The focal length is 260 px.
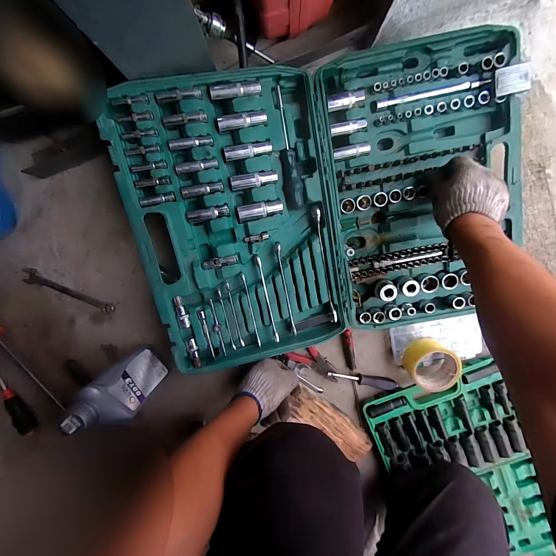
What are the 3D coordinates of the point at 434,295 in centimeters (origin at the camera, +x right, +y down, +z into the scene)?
(30.7, 3.5, 51.2)

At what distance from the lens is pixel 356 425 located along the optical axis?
1.857 feet

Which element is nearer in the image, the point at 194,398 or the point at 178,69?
the point at 178,69

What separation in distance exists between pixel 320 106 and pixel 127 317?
542 millimetres

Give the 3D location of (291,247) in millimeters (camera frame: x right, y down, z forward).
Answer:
(26, -57, 492)

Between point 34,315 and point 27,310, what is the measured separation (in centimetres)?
1.7

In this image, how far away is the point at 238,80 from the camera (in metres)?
0.397

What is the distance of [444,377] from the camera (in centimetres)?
50.7

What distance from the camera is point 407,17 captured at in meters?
0.408

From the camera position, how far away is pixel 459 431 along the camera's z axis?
552mm

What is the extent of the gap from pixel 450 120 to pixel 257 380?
1.798 ft

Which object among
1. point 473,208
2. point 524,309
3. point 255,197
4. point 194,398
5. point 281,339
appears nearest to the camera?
point 524,309

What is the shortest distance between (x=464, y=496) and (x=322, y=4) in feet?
2.751

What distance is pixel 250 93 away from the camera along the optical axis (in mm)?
401

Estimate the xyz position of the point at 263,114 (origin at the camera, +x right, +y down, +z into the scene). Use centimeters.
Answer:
(-2.3, -25.8, 41.5)

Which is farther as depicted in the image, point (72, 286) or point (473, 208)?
point (72, 286)

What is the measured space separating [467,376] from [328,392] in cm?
27.7

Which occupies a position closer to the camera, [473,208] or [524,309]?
[524,309]

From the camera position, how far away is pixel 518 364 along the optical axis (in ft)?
0.817

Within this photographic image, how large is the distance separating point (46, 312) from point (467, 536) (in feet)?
2.817

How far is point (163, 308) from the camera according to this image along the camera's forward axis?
43.4cm

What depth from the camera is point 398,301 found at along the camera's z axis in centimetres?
51.4

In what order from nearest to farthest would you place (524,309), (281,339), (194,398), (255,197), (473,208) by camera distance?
(524,309) < (473,208) < (255,197) < (281,339) < (194,398)
